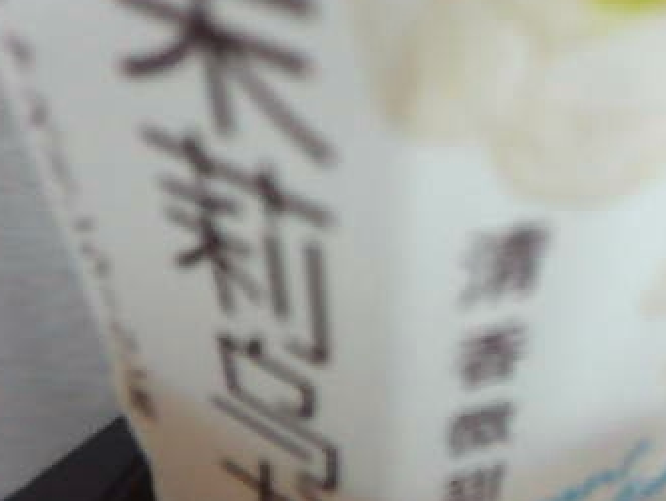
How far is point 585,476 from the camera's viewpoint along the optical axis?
68 mm

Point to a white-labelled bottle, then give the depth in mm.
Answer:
[458, 166], 46 mm

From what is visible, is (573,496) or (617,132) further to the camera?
(573,496)

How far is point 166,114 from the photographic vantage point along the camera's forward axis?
4.9 centimetres

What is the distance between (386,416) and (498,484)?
0.012 metres

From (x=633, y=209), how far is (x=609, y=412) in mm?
19

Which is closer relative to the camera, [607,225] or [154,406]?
[607,225]

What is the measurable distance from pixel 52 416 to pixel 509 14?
0.229 m

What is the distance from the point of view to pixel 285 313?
55 millimetres

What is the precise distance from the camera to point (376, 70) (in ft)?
0.142

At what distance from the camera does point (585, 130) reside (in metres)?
0.046

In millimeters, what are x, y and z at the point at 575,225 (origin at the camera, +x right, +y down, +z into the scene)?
(14, -1, 49)

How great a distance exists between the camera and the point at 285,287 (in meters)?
0.054

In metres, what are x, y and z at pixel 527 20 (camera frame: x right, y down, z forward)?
(0.009, -0.011, 0.042)

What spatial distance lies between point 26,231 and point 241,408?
0.746 ft

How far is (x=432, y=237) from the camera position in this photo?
1.91 inches

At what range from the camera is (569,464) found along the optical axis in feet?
0.214

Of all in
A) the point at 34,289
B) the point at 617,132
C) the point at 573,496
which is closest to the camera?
the point at 617,132
